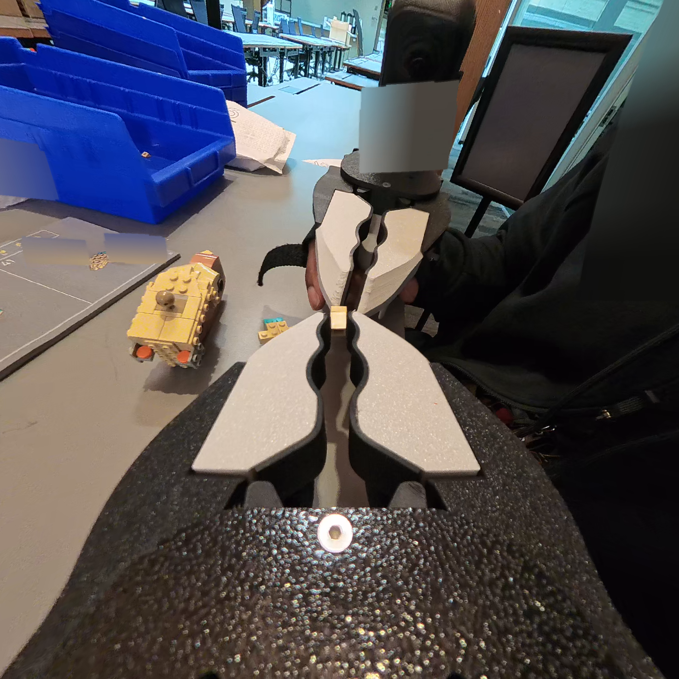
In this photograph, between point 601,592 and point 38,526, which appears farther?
point 38,526

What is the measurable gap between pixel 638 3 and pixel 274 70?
4516 mm

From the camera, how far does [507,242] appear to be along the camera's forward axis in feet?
1.210

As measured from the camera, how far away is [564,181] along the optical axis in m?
0.304

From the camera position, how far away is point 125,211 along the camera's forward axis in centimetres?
31.2

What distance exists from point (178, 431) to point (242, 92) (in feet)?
2.801

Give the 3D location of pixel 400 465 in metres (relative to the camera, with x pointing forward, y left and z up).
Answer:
(0.064, -0.014, -0.028)

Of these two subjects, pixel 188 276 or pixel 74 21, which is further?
pixel 74 21

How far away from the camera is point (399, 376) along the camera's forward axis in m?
0.089

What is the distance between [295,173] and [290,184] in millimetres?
51

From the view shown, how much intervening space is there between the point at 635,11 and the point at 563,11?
82.3 cm

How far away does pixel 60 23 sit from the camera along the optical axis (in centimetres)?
51.3

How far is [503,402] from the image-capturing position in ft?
0.874

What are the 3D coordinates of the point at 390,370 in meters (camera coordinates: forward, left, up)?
(0.091, -0.016, -0.010)

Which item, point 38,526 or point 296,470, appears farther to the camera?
point 38,526

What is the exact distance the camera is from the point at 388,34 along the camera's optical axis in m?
0.151

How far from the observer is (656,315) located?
18.3 cm

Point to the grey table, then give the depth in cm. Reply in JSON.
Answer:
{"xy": [73, 422], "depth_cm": 16.8}
